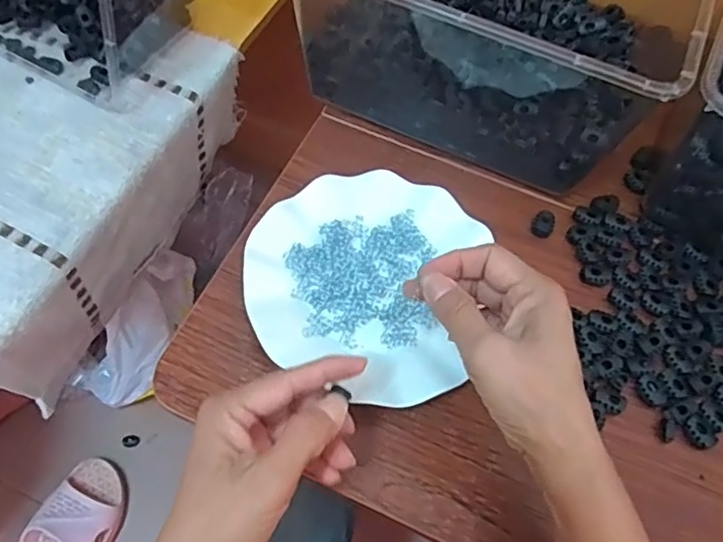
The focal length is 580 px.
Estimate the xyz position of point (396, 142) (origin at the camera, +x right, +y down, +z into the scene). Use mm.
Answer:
(31, -114, 517)

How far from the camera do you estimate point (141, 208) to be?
1.726 ft

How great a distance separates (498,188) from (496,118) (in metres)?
0.059

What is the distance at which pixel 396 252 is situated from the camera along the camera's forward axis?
0.443 m

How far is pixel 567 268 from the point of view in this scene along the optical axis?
461 millimetres

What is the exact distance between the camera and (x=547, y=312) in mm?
307

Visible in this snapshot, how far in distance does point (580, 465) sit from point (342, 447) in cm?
12.1

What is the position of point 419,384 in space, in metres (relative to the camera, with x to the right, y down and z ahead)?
(0.039, 0.076, 0.389)

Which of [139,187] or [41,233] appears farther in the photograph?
[139,187]

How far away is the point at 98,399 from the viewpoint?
33.40 inches

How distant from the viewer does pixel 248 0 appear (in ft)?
2.030

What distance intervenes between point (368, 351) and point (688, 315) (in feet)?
0.790

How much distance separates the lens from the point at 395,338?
414 mm

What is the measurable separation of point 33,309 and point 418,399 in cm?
29.9

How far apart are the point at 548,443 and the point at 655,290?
0.707 feet

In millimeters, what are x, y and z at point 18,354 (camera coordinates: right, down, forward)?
(-267, 65, 445)

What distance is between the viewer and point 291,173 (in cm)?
49.2

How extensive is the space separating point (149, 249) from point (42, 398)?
168 millimetres

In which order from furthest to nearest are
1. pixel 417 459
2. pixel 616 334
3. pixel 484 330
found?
pixel 616 334 → pixel 417 459 → pixel 484 330

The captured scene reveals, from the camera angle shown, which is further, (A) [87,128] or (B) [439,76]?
(A) [87,128]

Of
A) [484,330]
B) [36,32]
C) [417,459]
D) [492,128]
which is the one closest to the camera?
[484,330]

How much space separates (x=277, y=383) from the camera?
307mm
